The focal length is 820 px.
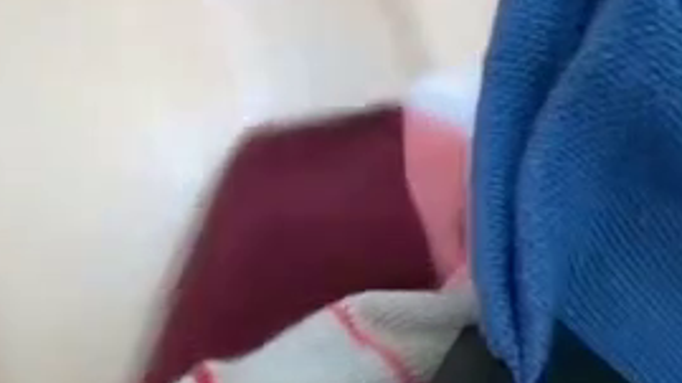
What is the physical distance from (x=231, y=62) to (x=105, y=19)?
2.3 cm

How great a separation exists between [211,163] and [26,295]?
3.8 centimetres

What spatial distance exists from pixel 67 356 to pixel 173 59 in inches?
2.18

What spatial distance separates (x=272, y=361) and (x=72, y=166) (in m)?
0.056

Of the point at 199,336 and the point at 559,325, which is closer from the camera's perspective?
the point at 559,325

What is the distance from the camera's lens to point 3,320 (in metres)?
0.136

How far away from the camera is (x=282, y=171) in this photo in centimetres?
15.0

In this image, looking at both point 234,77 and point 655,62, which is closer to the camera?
point 655,62

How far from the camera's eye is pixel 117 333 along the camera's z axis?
0.140 m

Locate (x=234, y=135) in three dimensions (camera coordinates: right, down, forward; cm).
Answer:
(-1.9, -1.0, 15.4)

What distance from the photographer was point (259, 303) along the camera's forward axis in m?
0.139

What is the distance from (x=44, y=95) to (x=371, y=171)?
57mm

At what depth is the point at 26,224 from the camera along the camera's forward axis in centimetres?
14.0

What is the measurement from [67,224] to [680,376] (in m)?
0.100

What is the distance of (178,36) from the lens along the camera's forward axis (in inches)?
6.12

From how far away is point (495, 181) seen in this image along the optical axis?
9.7cm

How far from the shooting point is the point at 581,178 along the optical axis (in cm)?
9.9

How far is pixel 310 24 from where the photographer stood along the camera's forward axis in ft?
0.540

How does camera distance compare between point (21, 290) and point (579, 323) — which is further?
point (21, 290)

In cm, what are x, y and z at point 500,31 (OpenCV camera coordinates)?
(2.0, -1.9, 10.0)

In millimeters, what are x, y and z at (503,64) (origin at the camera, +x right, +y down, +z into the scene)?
(20, -15, 99)
